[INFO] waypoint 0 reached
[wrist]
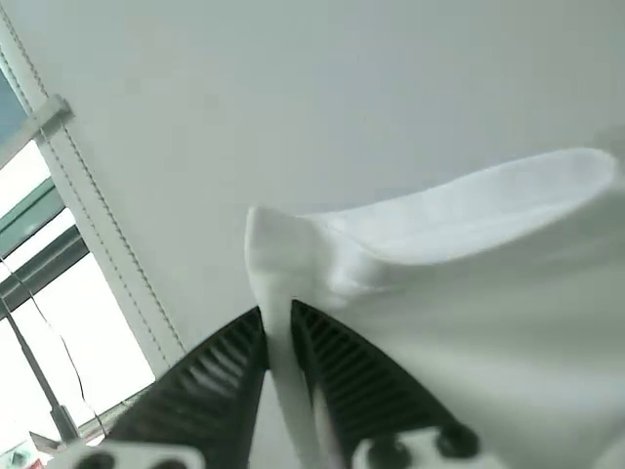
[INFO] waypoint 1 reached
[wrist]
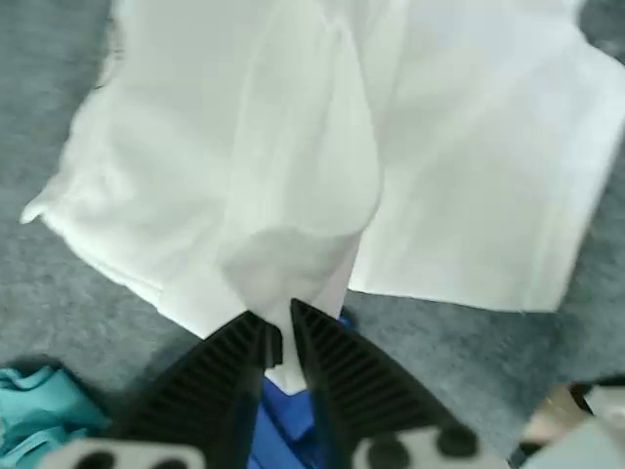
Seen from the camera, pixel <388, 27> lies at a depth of 17 cm.
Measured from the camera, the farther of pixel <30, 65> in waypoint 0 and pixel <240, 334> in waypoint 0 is pixel <30, 65> in waypoint 0.
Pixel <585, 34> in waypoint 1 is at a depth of 18 cm.
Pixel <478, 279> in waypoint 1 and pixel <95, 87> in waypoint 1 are 20 cm apart.
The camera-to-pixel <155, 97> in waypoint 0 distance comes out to 44 cm.
